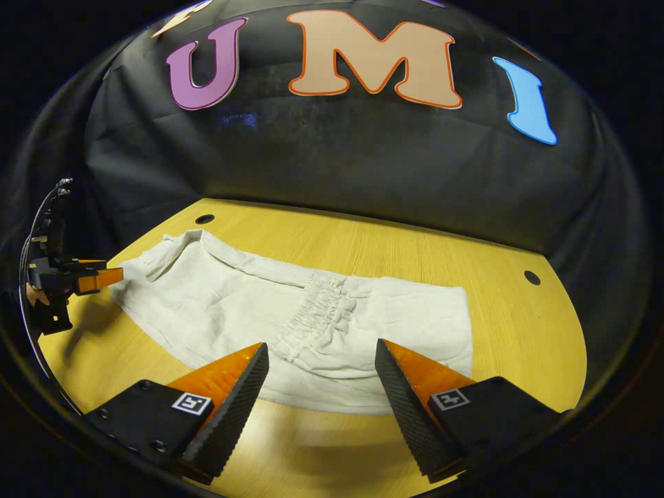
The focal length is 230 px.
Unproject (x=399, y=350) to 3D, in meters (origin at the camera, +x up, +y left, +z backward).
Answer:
(-0.074, -0.045, -0.125)

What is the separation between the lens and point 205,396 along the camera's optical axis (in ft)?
0.218

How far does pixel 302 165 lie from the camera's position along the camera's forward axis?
492mm

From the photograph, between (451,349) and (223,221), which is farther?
(223,221)

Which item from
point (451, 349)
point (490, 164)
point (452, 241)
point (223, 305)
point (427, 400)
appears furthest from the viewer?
point (452, 241)

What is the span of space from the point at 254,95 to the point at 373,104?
0.863 feet

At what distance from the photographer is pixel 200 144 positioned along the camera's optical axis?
0.468 m

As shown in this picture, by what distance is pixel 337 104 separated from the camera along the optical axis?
37.4 centimetres

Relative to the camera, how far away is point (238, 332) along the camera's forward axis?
257 millimetres

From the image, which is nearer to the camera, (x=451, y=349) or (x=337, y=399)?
(x=337, y=399)

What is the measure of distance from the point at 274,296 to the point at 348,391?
0.188 metres

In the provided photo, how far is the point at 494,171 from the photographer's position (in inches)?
15.04

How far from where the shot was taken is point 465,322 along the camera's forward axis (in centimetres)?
25.7

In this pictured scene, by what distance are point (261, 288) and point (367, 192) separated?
0.353 m

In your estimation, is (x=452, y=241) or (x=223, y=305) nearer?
(x=223, y=305)

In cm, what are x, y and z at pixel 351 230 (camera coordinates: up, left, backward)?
(5.1, -4.9, -54.0)

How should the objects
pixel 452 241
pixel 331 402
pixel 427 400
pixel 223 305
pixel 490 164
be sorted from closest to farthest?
pixel 427 400 < pixel 331 402 < pixel 223 305 < pixel 490 164 < pixel 452 241

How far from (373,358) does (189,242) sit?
16.70 inches

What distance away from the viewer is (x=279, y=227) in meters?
0.551

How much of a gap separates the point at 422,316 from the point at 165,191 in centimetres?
80.3

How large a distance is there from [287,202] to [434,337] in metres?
0.549

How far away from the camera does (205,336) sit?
241mm

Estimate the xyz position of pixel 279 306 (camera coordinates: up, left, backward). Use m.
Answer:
(-0.092, 0.075, -0.300)
